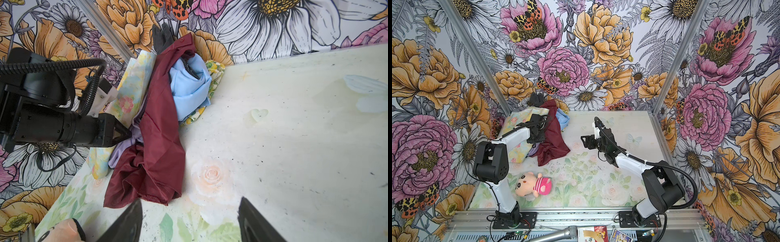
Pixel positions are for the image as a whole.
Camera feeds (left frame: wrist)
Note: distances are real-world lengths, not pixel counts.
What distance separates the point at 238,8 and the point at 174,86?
0.806ft

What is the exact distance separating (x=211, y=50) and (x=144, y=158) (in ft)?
1.273

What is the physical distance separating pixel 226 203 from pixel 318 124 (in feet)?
0.663

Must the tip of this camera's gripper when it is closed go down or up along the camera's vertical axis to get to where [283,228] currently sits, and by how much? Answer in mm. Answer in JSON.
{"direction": "down", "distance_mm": 78}

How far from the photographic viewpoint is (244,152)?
265mm

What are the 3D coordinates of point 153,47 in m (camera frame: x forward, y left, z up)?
(0.576, 0.157, 0.319)

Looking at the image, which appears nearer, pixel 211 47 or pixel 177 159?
pixel 177 159

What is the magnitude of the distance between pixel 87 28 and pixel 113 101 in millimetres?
414

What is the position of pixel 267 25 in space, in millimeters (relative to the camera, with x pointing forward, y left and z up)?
(334, -189, 237)

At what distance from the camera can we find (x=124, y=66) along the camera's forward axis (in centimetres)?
67.4

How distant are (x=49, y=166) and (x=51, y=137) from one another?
445mm

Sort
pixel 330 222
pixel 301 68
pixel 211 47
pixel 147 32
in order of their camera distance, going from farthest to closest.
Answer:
pixel 147 32 > pixel 211 47 > pixel 301 68 > pixel 330 222

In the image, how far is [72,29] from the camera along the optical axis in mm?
511

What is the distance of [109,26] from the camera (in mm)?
579

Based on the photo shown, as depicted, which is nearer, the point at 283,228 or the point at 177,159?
the point at 283,228

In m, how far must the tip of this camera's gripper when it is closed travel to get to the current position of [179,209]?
0.200

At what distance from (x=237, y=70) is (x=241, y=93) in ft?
0.313

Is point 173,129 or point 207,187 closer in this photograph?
point 207,187

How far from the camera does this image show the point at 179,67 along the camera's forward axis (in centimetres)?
32.0

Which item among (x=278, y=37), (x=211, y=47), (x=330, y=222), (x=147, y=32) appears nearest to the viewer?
(x=330, y=222)

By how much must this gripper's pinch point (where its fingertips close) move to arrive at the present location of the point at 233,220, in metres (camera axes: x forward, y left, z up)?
(0.121, -0.070, -0.088)

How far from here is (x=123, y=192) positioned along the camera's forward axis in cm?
32.7

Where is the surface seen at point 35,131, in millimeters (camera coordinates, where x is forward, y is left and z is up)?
(203, 230, -5)

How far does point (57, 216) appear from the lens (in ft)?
1.470

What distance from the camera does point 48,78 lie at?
0.649 feet

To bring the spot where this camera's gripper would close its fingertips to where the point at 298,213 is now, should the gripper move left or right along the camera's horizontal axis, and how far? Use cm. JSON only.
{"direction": "right", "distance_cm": 15.0}

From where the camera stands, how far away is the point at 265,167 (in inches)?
9.22
